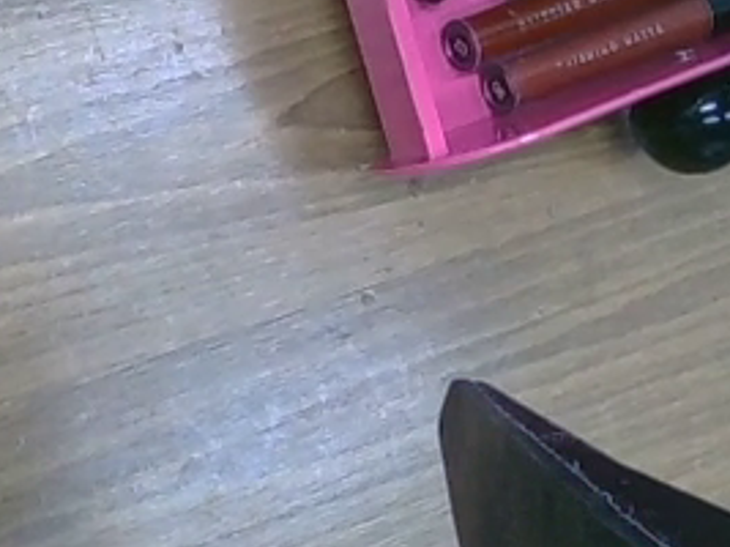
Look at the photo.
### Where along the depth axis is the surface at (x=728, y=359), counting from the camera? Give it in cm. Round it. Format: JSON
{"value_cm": 32}

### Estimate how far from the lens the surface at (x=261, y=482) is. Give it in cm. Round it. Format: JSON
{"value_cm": 25}

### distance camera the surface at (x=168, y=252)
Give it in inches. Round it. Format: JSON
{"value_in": 10}

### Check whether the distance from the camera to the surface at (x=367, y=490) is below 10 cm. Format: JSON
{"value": false}

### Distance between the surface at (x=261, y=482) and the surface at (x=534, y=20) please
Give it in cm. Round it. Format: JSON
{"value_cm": 13}

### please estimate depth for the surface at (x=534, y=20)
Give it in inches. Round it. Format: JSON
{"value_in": 11}

